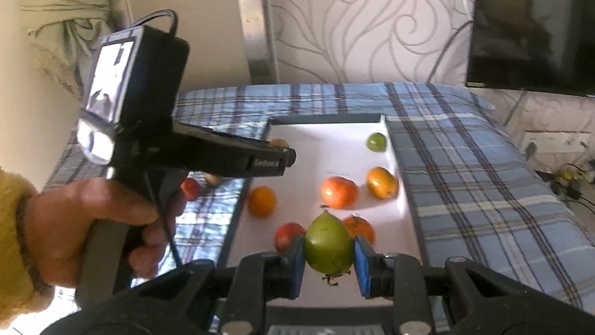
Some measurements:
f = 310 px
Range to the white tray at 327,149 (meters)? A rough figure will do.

0.43 meters

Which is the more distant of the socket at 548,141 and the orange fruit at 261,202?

the socket

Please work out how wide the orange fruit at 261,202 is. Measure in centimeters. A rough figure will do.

3 centimeters

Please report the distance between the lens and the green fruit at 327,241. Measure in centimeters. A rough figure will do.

12 centimeters

